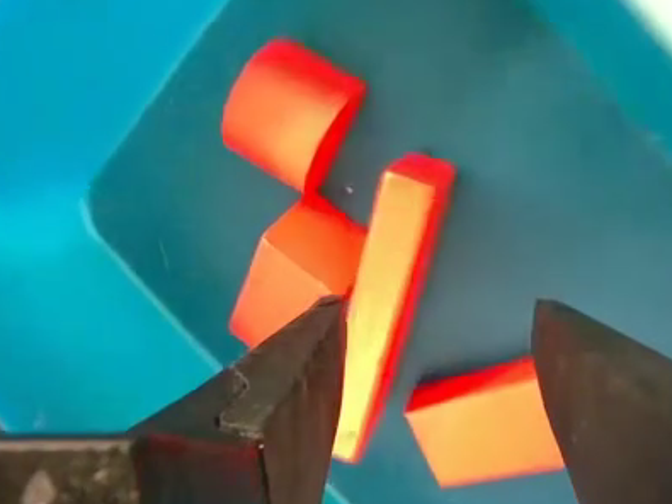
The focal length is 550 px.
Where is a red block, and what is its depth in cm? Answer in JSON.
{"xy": [296, 97], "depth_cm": 15.2}
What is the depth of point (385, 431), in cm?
20.2
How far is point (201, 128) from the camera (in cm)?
18.6
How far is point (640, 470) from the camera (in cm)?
6.9
